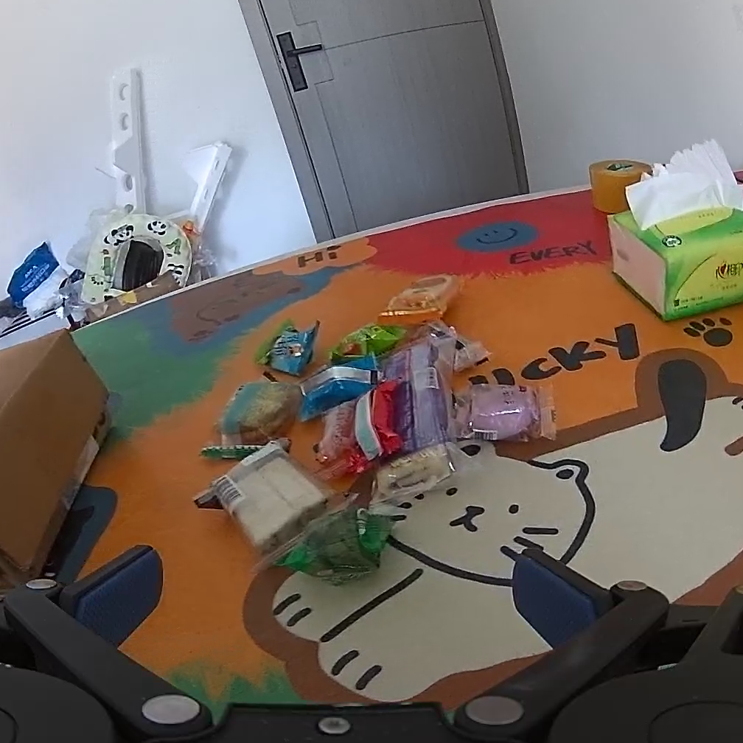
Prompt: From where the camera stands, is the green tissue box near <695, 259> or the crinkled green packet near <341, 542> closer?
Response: crinkled green packet

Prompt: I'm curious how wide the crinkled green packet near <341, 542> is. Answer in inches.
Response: 1.5

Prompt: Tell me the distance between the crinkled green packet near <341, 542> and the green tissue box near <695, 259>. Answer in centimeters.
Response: 32.2

